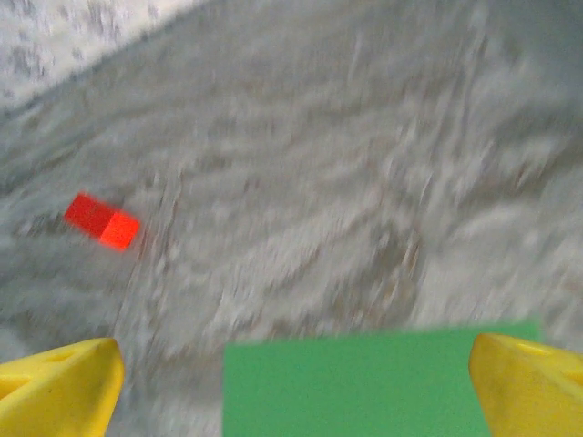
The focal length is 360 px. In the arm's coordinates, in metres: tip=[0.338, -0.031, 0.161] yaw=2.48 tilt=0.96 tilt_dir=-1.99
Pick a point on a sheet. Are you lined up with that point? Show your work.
Sheet: pixel (364, 383)
Where the gripper would land if it went straight down: (374, 379)
Error right in the image: about -0.006 m
Error up in the image: about -0.002 m
Image right, in the arm's axes = (cos(yaw), sin(yaw)) = (cos(2.48), sin(2.48)) = (-0.789, 0.614)
Image up, in the arm's axes = (-sin(yaw), cos(yaw)) = (-0.614, -0.789)
Move = error right * image right + error up * image up = -0.006 * (-0.789, 0.614) + (-0.002) * (-0.614, -0.789) = (0.006, -0.002) m
New position = tip + move = (0.338, -0.031) + (0.006, -0.002) = (0.344, -0.033) m
Length of the move = sqrt(0.006^2 + (-0.002)^2) = 0.006 m
Lined up (within 0.02 m)? 0.006 < 0.02, so yes
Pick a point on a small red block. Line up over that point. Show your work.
Small red block: pixel (102, 221)
Where the gripper would land if it went straight down: (374, 379)
Error right in the image: about -0.209 m
Error up in the image: about 0.128 m
Image right, in the arm's axes = (cos(yaw), sin(yaw)) = (cos(2.48), sin(2.48)) = (-0.789, 0.614)
Image up, in the arm's axes = (-sin(yaw), cos(yaw)) = (-0.614, -0.789)
Move = error right * image right + error up * image up = -0.209 * (-0.789, 0.614) + 0.128 * (-0.614, -0.789) = (0.086, -0.229) m
New position = tip + move = (0.338, -0.031) + (0.086, -0.229) = (0.424, -0.260) m
Length of the move = sqrt(0.086^2 + (-0.229)^2) = 0.245 m
Lined up before moving (within 0.02 m)? 0.245 >= 0.02, so no
